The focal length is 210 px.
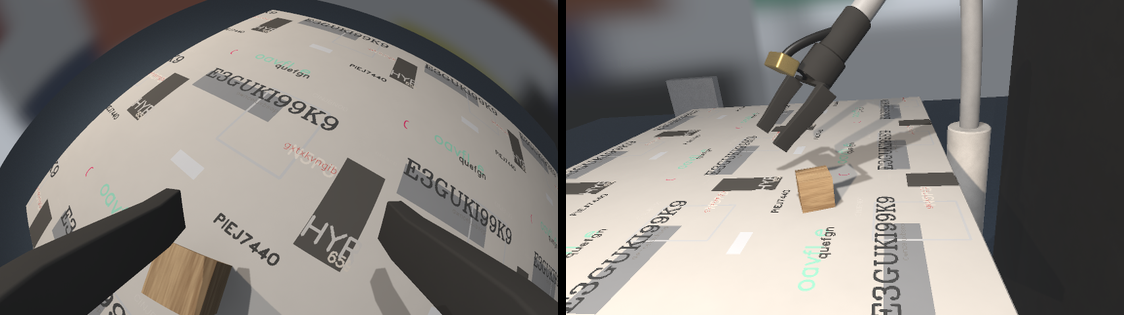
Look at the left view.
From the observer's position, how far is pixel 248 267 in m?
0.164

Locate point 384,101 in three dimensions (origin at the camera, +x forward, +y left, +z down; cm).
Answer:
(28.6, -16.5, -8.9)

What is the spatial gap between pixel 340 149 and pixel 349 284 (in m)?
0.147

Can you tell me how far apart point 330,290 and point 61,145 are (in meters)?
2.774

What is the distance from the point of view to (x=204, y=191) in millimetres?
205

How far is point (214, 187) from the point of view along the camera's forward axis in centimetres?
20.8

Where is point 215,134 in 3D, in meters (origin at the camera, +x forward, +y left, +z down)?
(0.247, 0.079, -0.028)

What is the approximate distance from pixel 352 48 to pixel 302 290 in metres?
0.442

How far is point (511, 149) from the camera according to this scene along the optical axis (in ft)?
0.781

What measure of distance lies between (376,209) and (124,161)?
0.315m

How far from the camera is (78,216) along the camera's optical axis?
0.577ft

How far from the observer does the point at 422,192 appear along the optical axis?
0.657ft

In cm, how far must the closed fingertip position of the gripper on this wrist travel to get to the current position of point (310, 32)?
47.1

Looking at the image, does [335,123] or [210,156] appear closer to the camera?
[210,156]

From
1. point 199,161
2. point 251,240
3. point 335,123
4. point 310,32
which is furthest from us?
point 310,32

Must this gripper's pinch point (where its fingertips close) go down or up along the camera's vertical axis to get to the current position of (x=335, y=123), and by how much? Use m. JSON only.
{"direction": "up", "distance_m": 0.073}

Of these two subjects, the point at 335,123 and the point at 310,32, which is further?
the point at 310,32

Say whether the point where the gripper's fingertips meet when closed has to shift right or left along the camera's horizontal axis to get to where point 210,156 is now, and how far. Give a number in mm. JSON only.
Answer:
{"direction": "left", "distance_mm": 80}

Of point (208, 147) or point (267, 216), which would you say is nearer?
point (267, 216)

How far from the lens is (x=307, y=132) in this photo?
0.248 metres

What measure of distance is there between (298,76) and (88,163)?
1.200ft

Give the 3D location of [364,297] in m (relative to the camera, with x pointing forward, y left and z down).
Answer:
(0.145, -0.077, 0.126)

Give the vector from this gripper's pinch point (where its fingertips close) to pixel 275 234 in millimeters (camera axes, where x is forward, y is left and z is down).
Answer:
(86, 5, 41)

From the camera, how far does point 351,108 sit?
273 millimetres

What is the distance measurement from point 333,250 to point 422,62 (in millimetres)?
481

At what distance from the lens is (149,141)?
0.799 feet

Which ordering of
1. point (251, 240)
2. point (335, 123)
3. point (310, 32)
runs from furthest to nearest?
point (310, 32)
point (335, 123)
point (251, 240)
